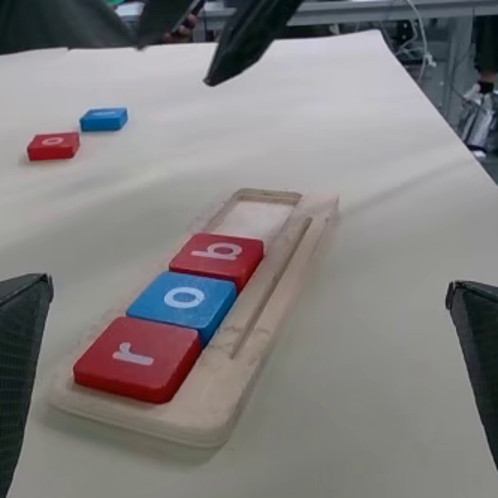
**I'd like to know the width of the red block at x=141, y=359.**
3 cm

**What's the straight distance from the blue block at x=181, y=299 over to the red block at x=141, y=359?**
4 cm

